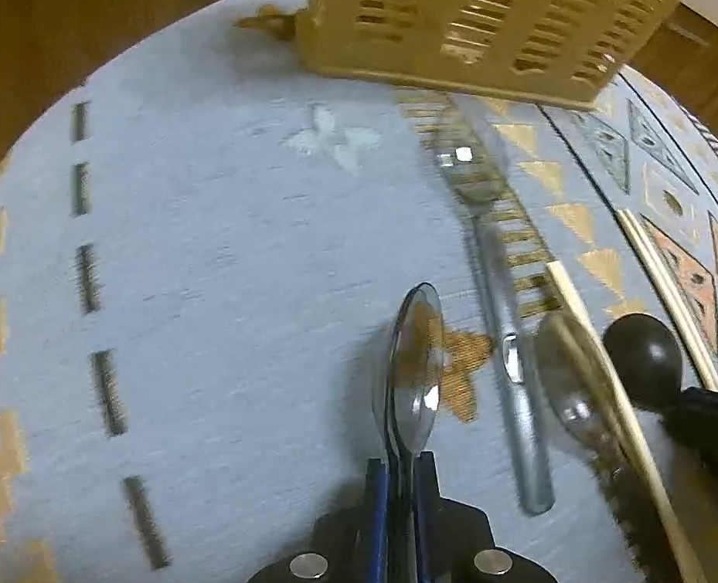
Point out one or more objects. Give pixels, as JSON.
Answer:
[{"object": "clear grey spoon", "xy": [411, 377]}]

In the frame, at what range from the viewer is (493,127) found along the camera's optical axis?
0.727 ft

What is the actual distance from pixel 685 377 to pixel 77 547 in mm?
242

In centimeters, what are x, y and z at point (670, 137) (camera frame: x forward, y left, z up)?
(28.2, -22.2, 12.2)

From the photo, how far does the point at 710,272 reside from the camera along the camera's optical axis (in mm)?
219

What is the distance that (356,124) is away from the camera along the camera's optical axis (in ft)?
0.651

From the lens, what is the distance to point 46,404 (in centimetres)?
11.7

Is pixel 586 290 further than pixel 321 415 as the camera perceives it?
Yes

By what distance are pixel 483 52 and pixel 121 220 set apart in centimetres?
18.0

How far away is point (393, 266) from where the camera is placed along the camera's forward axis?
0.166 m

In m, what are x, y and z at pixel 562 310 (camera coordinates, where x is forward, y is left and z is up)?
(0.170, -0.077, -0.006)

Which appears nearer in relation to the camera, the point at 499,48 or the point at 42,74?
the point at 499,48

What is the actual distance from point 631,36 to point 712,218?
0.431ft

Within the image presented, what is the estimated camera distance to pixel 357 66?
0.211m

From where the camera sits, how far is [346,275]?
6.31 inches

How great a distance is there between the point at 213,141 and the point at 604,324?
0.571 ft

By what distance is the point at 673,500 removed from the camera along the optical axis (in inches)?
5.67

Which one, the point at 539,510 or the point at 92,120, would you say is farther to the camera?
the point at 92,120
